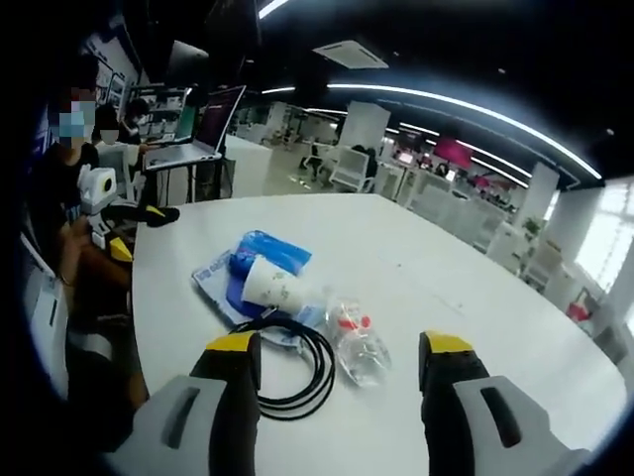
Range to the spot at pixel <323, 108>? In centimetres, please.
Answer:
477.7
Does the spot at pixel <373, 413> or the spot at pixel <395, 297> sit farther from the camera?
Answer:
spot at pixel <395, 297>
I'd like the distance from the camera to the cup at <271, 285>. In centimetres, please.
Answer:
26.8
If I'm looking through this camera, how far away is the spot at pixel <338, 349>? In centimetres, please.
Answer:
26.0
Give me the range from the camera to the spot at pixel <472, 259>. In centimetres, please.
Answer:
75.3
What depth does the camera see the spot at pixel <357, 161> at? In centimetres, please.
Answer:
282.9
